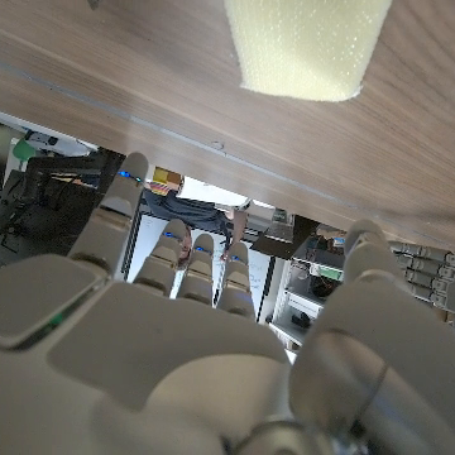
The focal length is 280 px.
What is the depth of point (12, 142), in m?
0.98
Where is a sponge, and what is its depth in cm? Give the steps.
Pixel: (305, 49)
Endpoints: (235, 51), (373, 51)
Size in pixels = 373 - 235 = 138 px
True size ~ 7.1 cm
Depth = focal length * true size / size in pixels = 280 * 7.1 / 138 = 14.4 cm
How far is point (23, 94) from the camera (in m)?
0.37
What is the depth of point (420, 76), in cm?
16.3
